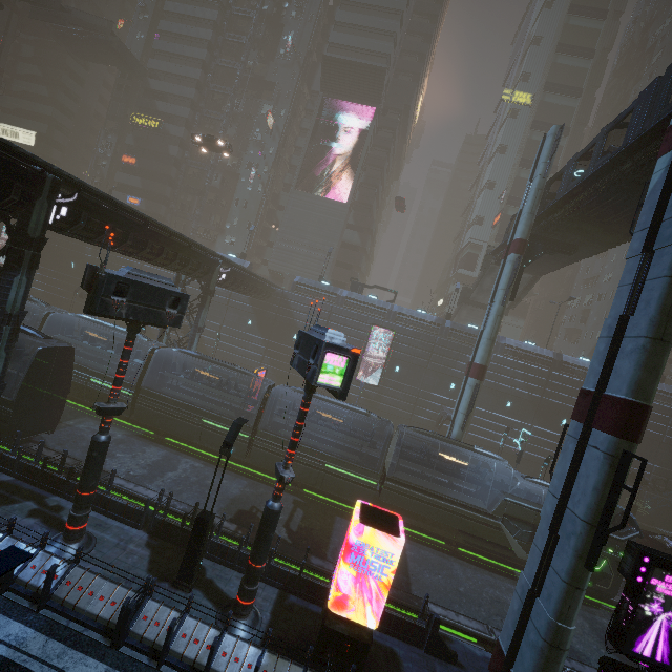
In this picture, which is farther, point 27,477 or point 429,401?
point 429,401

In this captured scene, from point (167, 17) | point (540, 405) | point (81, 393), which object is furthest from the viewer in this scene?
point (167, 17)

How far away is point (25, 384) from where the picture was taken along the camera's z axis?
616 inches

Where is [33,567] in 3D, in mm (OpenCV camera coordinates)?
(-8755, 6691, 9711)

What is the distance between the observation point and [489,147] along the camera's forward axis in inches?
2498

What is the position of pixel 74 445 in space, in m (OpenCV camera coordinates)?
(-14.85, 6.22, 19.05)

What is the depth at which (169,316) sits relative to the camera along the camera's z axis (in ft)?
37.8

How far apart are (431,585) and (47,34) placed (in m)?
87.7

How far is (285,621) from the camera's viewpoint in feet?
36.3

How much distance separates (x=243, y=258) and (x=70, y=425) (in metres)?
26.7

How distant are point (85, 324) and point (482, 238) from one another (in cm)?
5856

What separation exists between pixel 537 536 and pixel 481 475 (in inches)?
358

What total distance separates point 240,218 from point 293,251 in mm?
10673

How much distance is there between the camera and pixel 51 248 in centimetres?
4259

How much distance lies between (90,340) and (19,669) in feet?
63.9

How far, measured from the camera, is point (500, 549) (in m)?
19.4

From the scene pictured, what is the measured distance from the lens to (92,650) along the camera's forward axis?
860 cm

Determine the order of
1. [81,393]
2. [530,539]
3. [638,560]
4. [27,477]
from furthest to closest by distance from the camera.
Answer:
[81,393] → [530,539] → [27,477] → [638,560]

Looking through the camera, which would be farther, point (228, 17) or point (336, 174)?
point (336, 174)

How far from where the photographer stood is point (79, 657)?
8359 mm

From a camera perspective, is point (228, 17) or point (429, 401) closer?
point (429, 401)

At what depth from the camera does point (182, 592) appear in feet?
35.9

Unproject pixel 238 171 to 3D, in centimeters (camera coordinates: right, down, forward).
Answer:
(-1528, -2584, 5284)
